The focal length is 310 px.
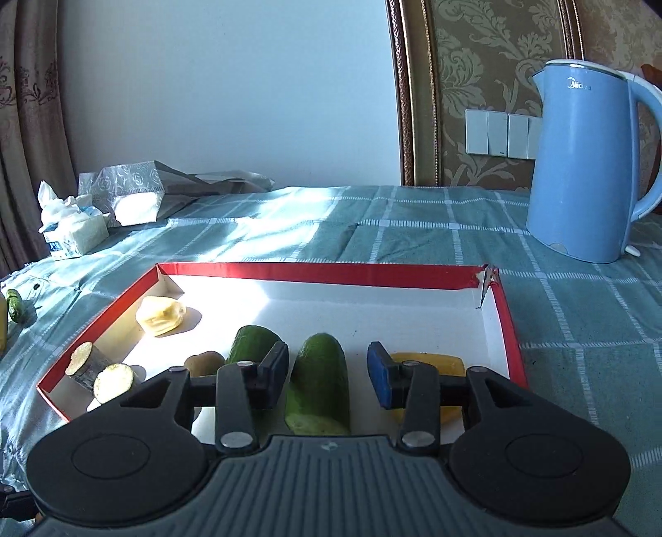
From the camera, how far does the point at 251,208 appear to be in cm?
50.5

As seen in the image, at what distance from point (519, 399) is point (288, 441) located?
61 millimetres

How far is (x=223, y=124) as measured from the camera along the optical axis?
0.691 meters

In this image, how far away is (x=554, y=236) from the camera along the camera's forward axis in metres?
0.290

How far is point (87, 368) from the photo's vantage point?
168mm

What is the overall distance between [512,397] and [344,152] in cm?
63.5

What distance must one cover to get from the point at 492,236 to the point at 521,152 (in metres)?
0.307

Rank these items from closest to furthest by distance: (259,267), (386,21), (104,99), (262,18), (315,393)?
(315,393)
(259,267)
(386,21)
(262,18)
(104,99)

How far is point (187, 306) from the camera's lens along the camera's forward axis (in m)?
0.271

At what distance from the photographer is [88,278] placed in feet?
1.188

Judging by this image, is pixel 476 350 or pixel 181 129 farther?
pixel 181 129

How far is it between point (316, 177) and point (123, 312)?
538 millimetres

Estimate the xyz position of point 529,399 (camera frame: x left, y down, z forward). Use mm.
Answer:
(-53, 33, 65)

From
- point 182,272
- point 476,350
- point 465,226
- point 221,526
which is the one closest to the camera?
point 221,526

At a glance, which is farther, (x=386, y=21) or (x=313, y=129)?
(x=313, y=129)

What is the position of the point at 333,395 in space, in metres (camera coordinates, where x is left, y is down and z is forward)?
(-0.002, 0.051, 0.125)

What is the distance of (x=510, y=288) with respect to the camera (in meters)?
0.247

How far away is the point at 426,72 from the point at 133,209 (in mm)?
614

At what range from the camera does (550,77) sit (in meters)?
0.231

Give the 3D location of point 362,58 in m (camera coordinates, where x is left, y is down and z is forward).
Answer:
(-0.068, -0.438, 0.509)

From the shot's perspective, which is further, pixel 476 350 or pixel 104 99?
pixel 104 99

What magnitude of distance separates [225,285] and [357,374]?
15.2 centimetres

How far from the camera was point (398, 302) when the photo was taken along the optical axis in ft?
0.769
